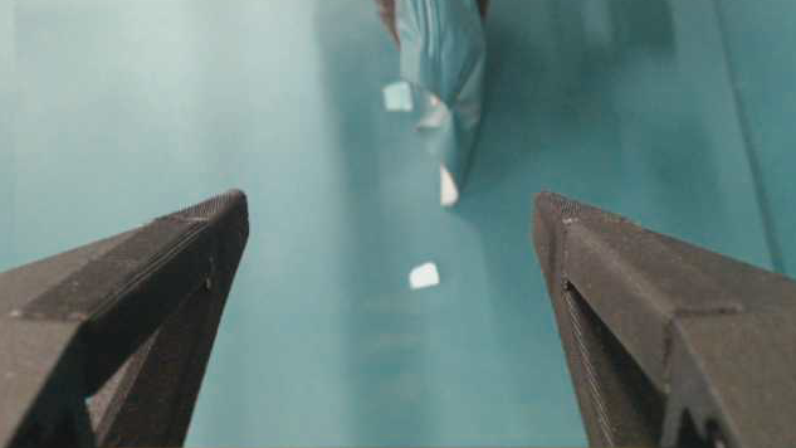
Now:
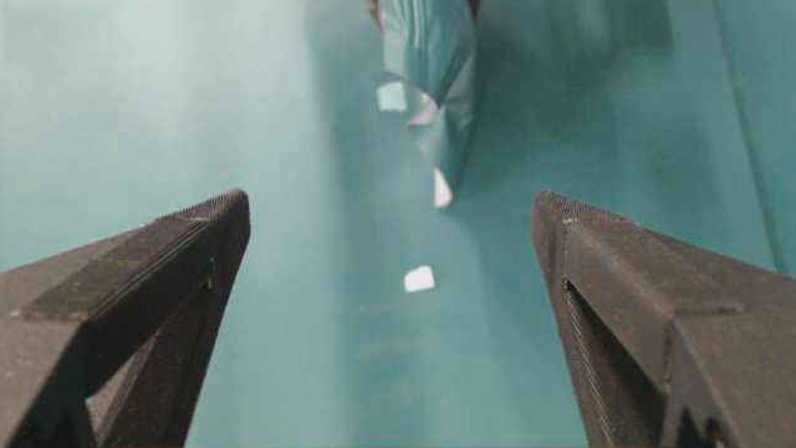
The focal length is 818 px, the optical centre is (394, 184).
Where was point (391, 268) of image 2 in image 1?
[396, 266]
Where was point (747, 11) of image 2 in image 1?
[749, 13]
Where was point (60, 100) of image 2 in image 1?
[72, 99]
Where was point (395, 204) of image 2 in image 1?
[401, 203]
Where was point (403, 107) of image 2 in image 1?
[409, 107]
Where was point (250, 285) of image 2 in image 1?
[259, 281]
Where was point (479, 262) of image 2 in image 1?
[483, 260]
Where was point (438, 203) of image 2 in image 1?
[444, 201]
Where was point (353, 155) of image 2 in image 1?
[360, 154]
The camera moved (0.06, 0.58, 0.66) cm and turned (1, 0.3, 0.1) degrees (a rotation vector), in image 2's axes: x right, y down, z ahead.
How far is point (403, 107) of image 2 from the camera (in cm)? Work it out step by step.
Same point in image 1: (409, 107)
Lens distortion: small
Corrected for the turn = (409, 107) rotated by (-1, -0.3, -0.1) degrees = (405, 121)
Disparity in y = 121 - 107 = 14 px
Pixels from centre = 121 - 184 = -63 px
Depth = (focal length · move down - pixels from centre · move ahead) / disparity = (818 · 0.58 - (-63) · 0.66) / 14 = (474.44 - (-41.58)) / 14 = 516.02 / 14 = 36.9 cm
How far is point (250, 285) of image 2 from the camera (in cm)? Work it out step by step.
Same point in image 1: (259, 281)
Lens distortion: small
Corrected for the turn = (259, 281) rotated by (-1, -0.3, -0.1) degrees = (254, 296)
Disparity in y = 296 - 285 = 11 px
Pixels from centre = 296 - 184 = 112 px
Depth = (focal length · move down - pixels from centre · move ahead) / disparity = (818 · 0.58 - 112 · 0.66) / 11 = (474.44 - 73.92) / 11 = 400.52 / 11 = 36.4 cm
